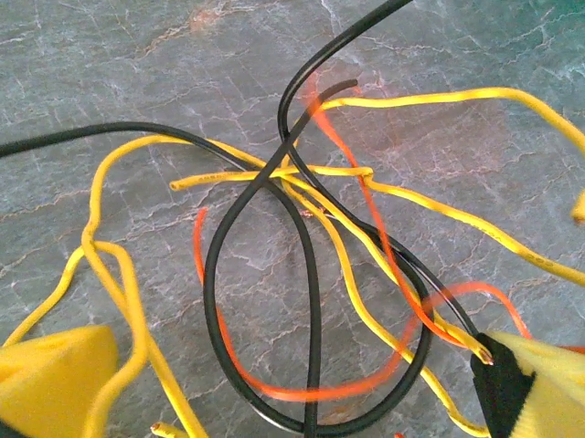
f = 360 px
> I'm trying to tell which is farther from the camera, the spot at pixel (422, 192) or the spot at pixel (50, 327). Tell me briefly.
The spot at pixel (422, 192).
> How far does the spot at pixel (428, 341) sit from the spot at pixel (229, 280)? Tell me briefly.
About 0.075 meters apart.
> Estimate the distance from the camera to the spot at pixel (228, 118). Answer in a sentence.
Its depth is about 0.145 meters.
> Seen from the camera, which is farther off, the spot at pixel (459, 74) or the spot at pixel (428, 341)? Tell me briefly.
the spot at pixel (459, 74)
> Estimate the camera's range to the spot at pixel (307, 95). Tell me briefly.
Maybe 0.157 meters.
